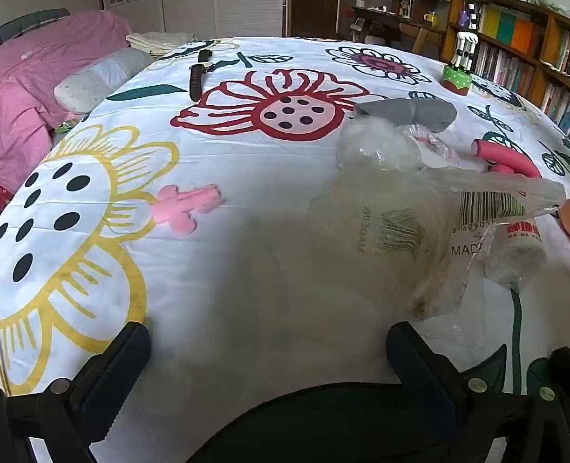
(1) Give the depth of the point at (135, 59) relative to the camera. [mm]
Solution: Around 1234 mm.
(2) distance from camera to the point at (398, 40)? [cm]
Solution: Around 216.0 cm.
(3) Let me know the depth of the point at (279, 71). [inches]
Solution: Around 11.7 in.
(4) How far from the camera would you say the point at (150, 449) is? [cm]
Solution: Around 7.5 cm.
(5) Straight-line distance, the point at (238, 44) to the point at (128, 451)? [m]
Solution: Around 0.515 m.
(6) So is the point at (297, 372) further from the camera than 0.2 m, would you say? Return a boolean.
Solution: False
